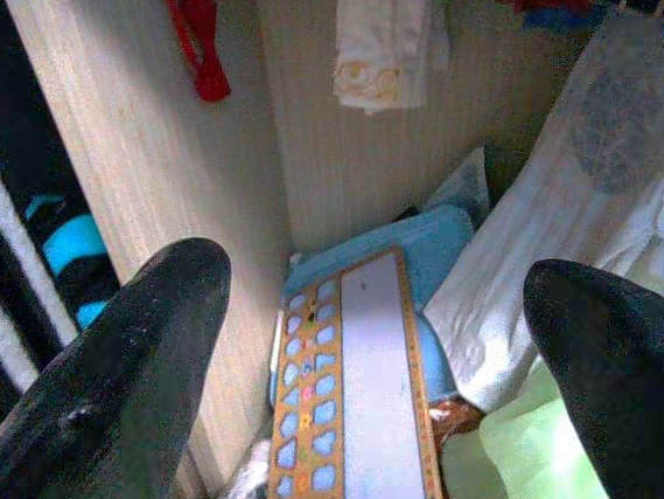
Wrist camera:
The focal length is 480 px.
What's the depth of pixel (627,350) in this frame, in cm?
7 centimeters from the camera.
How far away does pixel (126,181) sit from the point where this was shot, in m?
0.37 meters.
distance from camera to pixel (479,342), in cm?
It's about 48 centimeters away.
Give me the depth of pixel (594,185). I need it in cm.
Maybe 41 centimeters.
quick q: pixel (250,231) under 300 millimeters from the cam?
nope
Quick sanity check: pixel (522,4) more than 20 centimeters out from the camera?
yep
